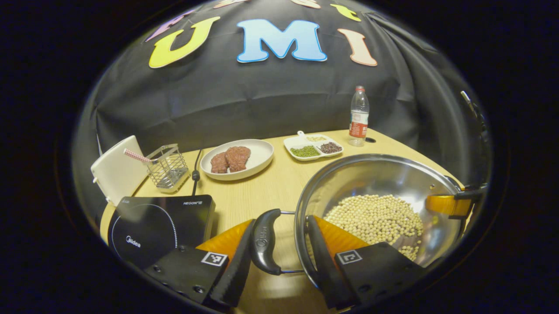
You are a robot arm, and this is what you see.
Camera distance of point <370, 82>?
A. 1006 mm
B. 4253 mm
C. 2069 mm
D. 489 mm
D. 489 mm
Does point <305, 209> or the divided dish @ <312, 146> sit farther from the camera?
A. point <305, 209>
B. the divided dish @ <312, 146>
B. the divided dish @ <312, 146>
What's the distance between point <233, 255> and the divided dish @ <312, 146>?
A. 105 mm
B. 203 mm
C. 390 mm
C. 390 mm
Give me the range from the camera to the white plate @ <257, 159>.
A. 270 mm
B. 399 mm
B. 399 mm
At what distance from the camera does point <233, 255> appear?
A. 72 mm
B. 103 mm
A. 72 mm
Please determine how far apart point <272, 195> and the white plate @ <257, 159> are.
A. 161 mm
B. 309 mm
A. 161 mm
